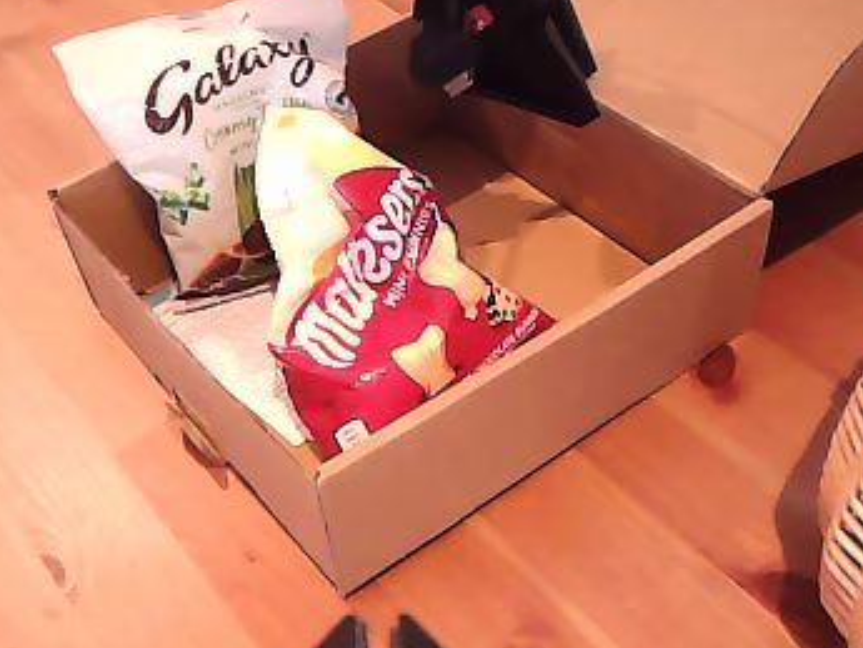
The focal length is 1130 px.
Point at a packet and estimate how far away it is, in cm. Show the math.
Pixel: (173, 88)
Edges: (196, 12), (266, 279)
Apparent size = √((266 - 196)² + (279 - 12)²) = 276 px
Physical size ≈ 11.5 cm
Depth = focal length · physical size / apparent size = 1130 · 11.5 / 276 = 47.1 cm
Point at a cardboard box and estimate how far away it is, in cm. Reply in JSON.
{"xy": [789, 8], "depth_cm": 52.0}
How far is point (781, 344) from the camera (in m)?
0.47
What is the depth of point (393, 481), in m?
0.37
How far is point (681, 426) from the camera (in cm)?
44.2
